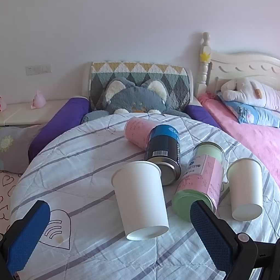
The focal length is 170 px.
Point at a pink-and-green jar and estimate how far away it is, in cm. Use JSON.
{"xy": [201, 181], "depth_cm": 19.8}
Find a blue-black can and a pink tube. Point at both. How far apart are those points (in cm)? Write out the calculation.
Blue-black can: pixel (163, 150), depth: about 25.6 cm
Pink tube: pixel (136, 134), depth: about 33.5 cm
Gap across the image: about 4.7 cm
Depth gap = 33.5 - 25.6 = 7.9 cm
Straight-line distance = sqrt(gap across the image^2 + depth gap^2) = sqrt(4.7^2 + 7.9^2) = 9.2 cm
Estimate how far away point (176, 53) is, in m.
1.007
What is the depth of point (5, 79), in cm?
118.8
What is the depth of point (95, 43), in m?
1.013
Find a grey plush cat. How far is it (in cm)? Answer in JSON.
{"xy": [136, 98], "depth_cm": 90.3}
